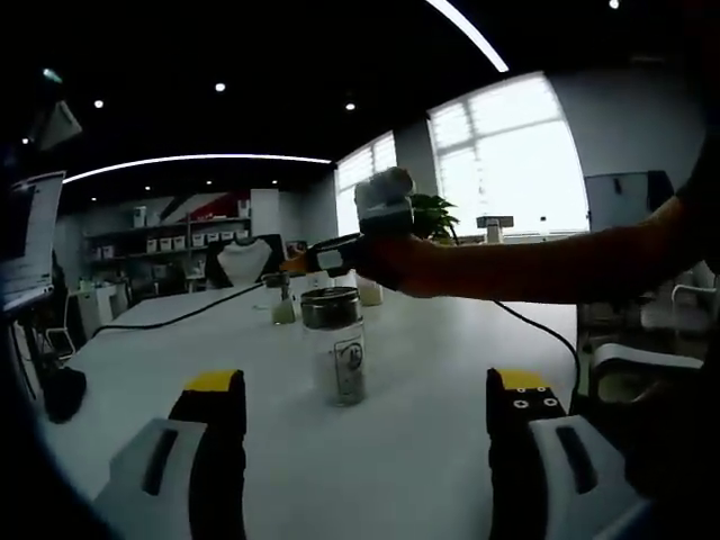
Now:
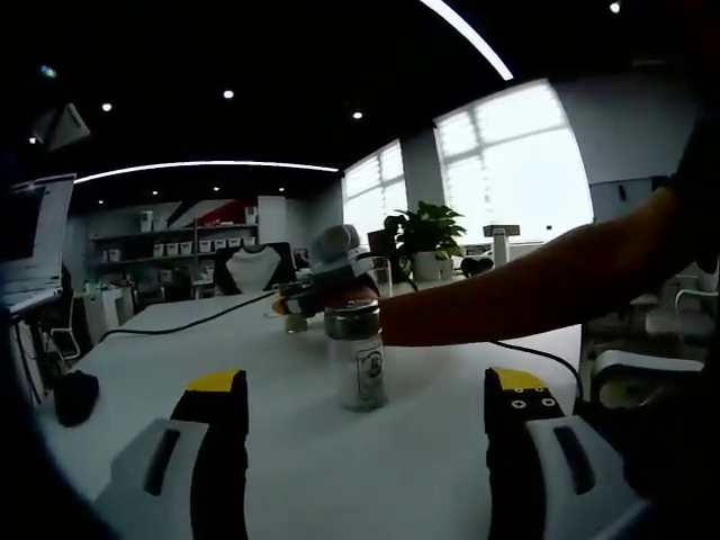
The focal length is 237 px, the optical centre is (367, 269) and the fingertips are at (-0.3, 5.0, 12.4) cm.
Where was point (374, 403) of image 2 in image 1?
[354, 397]
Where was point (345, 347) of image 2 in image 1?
[323, 337]
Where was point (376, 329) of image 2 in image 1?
[356, 318]
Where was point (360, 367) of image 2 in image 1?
[338, 359]
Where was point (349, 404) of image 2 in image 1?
[330, 398]
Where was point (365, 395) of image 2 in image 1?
[345, 389]
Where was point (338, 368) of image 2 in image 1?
[315, 360]
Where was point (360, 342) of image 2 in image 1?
[338, 332]
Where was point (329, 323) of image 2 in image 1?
[306, 312]
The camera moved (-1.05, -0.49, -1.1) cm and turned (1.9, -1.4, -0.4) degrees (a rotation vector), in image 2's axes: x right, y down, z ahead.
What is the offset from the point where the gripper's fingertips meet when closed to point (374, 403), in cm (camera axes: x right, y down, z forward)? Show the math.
In image 1: (354, 397)
Lens distortion: too large to triangulate
Estimated depth ≈ 16.8 cm
Right of the camera ≈ 0.5 cm
Down from the camera ≈ 10.8 cm
From the fingertips = (right, down, depth) − fingertips = (0.5, 10.8, 16.8) − (-0.3, 5.0, 12.4) = (0.8, 5.8, 4.4) cm
Between the fingers? no
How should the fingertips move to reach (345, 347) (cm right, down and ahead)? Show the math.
In image 1: (323, 337)
Lens distortion: small
Without the rotation = (323, 337) rotated by (-1.9, 1.4, 0.4) degrees = (328, 345)
Disparity in x = 328 − 345 = -17 px
Pixels from centre = 328 − 367 = -39 px
Depth = (focal length × move right − pixels from centre × move ahead) ÷ disparity = (237 × (-1.05) − (-39) × (-1.1)) ÷ (-17) = (-248.85 − 42.9) ÷ (-17) = -291.75 ÷ (-17) = 17.2 cm
Right of the camera ≈ -1.7 cm
Down from the camera ≈ 5.9 cm
From the fingertips = (right, down, depth) − fingertips = (-1.7, 5.9, 17.2) − (-0.3, 5.0, 12.4) = (-1.4, 0.9, 4.8) cm
Between the fingers? no
